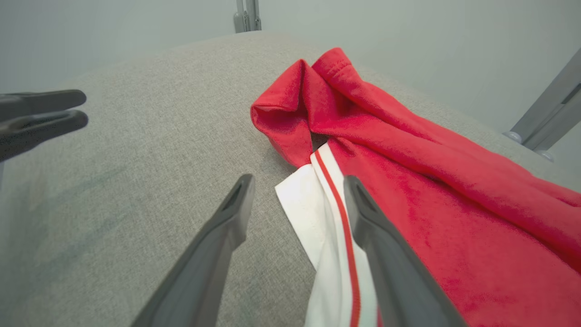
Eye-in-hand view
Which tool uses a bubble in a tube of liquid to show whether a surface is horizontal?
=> A spirit level
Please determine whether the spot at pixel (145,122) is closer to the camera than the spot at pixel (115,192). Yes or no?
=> no
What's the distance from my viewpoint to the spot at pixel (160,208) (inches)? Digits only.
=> 6.7
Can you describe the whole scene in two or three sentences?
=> A bright red piece of fabric lies partly folded on a grey, textured surface, next to white fabric with a red stripe. Dark gripper fingers reach in from the bottom, and another dark pair of fingers shows at the left edge. Behind the surface are a plain pale wall and some grey metal posts or bars.
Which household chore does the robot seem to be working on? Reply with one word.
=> Folding
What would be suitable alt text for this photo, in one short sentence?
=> Dark gripper fingers reach toward red and white cloth on a grey surface.
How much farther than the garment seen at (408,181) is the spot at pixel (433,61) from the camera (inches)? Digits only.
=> 14.1
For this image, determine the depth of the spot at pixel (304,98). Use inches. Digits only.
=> 6.9
